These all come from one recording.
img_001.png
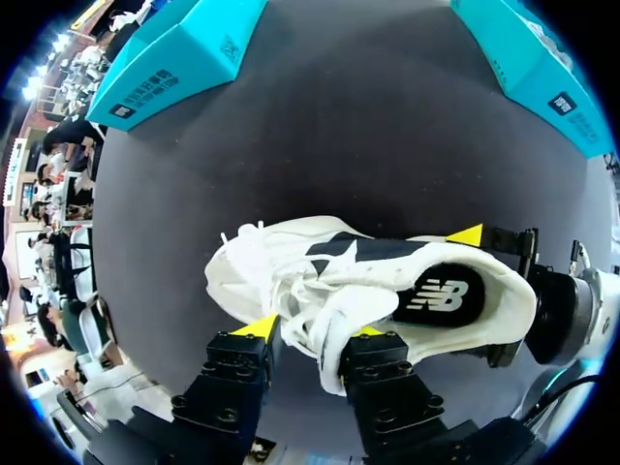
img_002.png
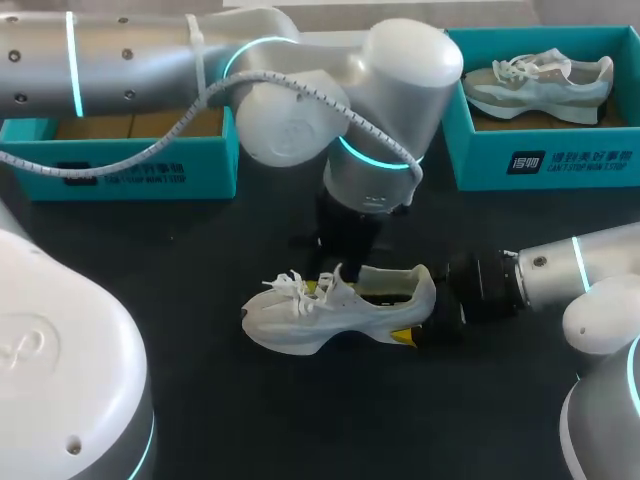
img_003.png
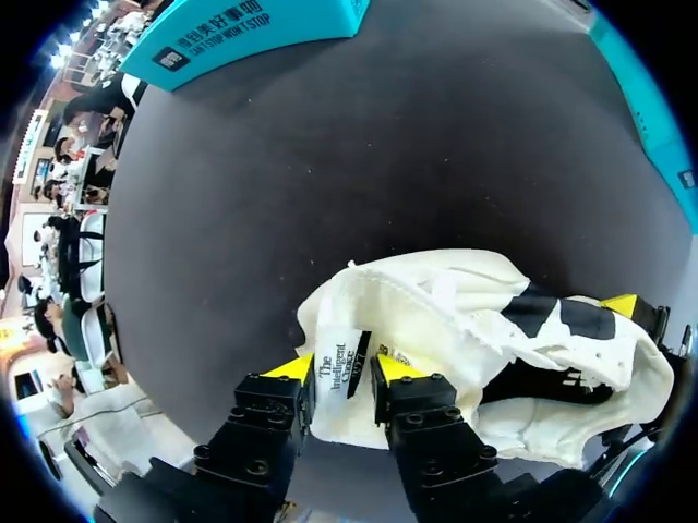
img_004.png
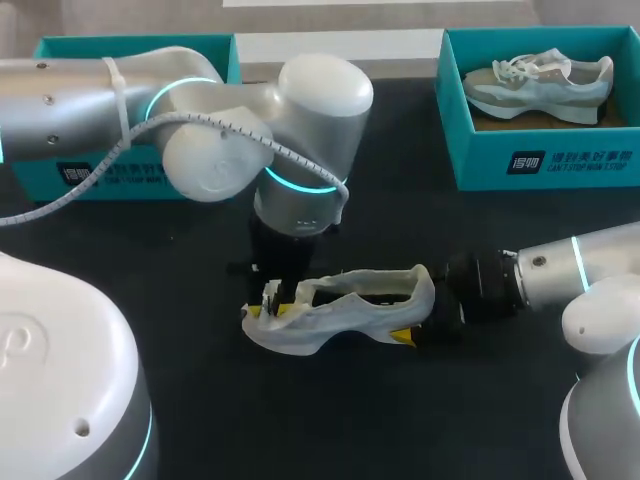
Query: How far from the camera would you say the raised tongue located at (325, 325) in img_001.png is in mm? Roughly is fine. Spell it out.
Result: Ninety-seven millimetres.
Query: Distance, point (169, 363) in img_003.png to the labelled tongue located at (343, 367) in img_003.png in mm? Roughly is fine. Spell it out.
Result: Three hundred twenty-three millimetres.
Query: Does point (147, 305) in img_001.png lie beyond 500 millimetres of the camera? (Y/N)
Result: N.
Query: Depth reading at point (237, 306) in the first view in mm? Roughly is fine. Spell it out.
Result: One hundred sixty-two millimetres.
